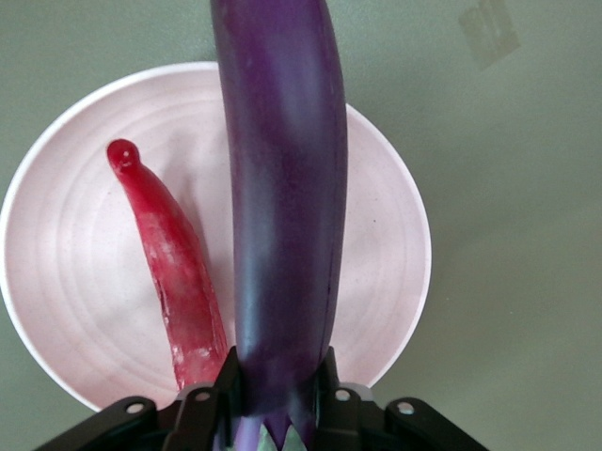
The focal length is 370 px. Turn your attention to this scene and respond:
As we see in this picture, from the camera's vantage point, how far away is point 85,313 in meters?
0.187

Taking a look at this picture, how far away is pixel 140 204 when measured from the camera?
0.143 metres

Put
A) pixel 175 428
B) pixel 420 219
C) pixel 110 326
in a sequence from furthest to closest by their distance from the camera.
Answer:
pixel 110 326
pixel 420 219
pixel 175 428

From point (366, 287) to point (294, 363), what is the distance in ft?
0.292

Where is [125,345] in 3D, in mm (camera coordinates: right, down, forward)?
(-98, 64, 199)

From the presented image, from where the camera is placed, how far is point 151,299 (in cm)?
19.4

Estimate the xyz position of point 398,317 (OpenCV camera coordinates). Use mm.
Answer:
(51, 48, 198)

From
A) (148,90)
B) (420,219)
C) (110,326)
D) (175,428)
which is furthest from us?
(110,326)

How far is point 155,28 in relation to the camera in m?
0.157

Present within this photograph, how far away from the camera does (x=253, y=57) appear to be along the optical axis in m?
0.096

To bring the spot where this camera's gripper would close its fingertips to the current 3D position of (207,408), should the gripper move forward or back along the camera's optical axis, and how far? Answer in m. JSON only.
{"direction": "back", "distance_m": 0.054}

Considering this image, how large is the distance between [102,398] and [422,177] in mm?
205

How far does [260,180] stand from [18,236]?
4.81 inches

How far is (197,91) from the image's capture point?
0.500ft

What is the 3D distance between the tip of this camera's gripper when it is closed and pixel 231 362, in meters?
0.030

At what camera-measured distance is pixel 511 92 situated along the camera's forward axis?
0.184 metres

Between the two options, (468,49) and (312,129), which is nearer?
(312,129)

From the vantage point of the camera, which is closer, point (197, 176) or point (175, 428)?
point (175, 428)

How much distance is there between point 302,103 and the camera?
99 millimetres

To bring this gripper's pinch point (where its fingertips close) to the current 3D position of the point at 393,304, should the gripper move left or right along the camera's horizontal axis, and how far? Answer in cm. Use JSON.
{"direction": "right", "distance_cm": 5.9}

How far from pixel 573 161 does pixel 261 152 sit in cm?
19.0

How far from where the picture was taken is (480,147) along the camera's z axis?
0.192 meters

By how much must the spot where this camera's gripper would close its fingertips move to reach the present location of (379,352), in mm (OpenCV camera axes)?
(53, 7, 39)

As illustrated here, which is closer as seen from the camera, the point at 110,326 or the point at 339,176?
the point at 339,176

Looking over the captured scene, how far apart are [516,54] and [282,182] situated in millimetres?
152

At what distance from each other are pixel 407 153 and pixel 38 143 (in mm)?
164

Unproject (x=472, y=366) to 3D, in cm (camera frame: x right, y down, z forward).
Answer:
(11.3, 9.2, 24.3)
